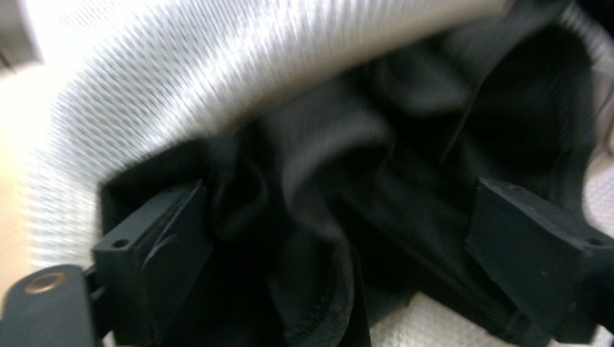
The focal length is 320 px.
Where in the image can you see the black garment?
[377,166]

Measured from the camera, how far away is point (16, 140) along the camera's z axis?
0.24 m

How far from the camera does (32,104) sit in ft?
0.92

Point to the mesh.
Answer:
(217, 65)
